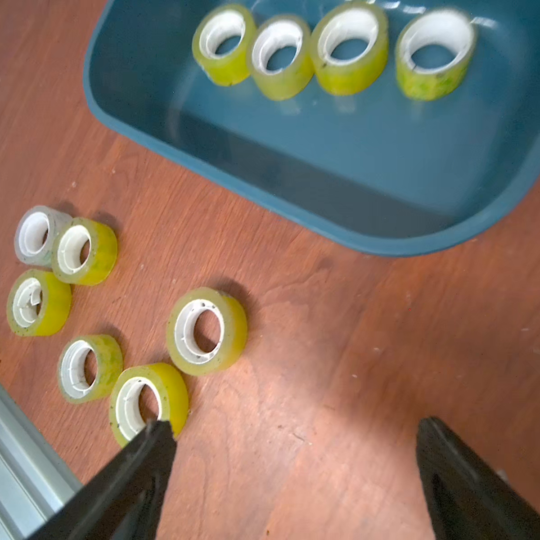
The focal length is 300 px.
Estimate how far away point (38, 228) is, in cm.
25.6
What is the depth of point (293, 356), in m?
0.18
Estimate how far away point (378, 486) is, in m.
0.15
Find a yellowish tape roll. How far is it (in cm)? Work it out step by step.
Position in the image: (38, 302)
Edge pixels: (8, 299), (69, 309)
Apparent size = √((69 - 8)² + (309 - 299)²) = 62 px
Actual size ≈ 5.1 cm
Depth = focal length × actual size / apparent size = 300 × 5.1 / 62 = 24.7 cm
